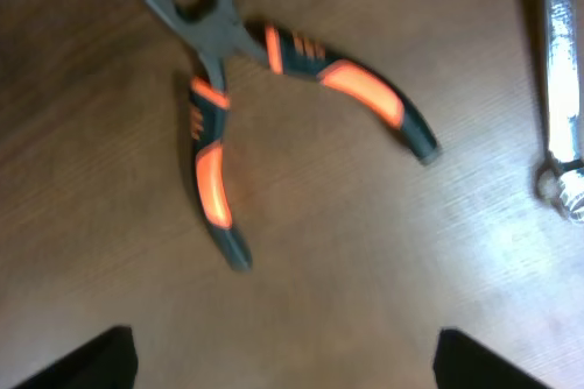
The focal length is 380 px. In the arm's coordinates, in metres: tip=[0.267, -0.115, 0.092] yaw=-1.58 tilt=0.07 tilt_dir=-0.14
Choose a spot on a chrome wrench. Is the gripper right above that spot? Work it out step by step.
Chrome wrench: at (582, 197)
Going straight down, the gripper lands at: (283, 206)
Error right in the picture ≈ 0.146 m
Error up in the picture ≈ 0.007 m
Picture right, in the arm's axes = (cos(yaw), sin(yaw)) = (cos(-1.58), sin(-1.58)) = (-0.009, -1.000)
Picture up, in the arm's axes = (-sin(yaw), cos(yaw)) = (1.000, -0.009)
Move = error right × picture right + error up × picture up = 0.146 × (-0.009, -1.000) + 0.007 × (1.000, -0.009) = (0.006, -0.146) m
Goal = tip + move = (0.267, -0.115) + (0.006, -0.146) = (0.273, -0.261) m
Distance to move = √(0.006² + (-0.146)²) = 0.146 m
Lined up (within 0.02 m)? 0.146 ≥ 0.02, so no
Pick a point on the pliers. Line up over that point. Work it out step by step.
Pliers: at (216, 34)
Going straight down, the gripper lands at: (283, 206)
Error right in the picture ≈ -0.028 m
Error up in the picture ≈ 0.079 m
Picture right, in the arm's axes = (cos(yaw), sin(yaw)) = (cos(-1.58), sin(-1.58)) = (-0.009, -1.000)
Picture up, in the arm's axes = (-sin(yaw), cos(yaw)) = (1.000, -0.009)
Move = error right × picture right + error up × picture up = -0.028 × (-0.009, -1.000) + 0.079 × (1.000, -0.009) = (0.079, 0.027) m
Goal = tip + move = (0.267, -0.115) + (0.079, 0.027) = (0.346, -0.088) m
Distance to move = √(0.079² + 0.027²) = 0.083 m
Already lined up (within 0.02 m)? 0.083 ≥ 0.02, so no
